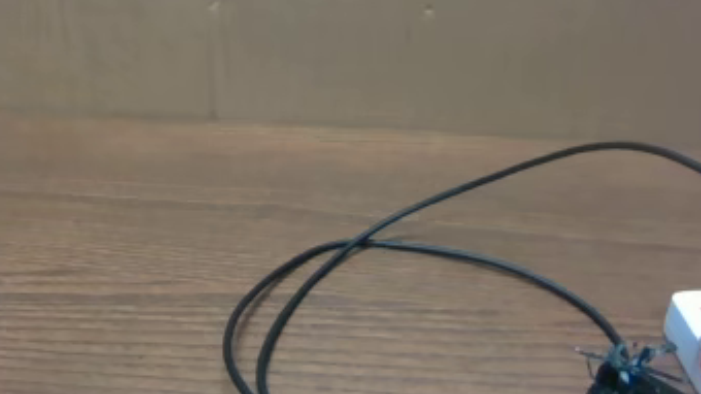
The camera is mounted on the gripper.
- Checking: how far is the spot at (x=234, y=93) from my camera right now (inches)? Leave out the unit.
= 24.7
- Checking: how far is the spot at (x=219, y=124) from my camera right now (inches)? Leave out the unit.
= 24.8
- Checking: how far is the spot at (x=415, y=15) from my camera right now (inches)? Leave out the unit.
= 23.0
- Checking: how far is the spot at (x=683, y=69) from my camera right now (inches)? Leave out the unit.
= 23.4
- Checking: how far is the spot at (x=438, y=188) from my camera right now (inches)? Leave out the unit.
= 21.0
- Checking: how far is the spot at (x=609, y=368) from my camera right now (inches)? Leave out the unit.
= 3.8
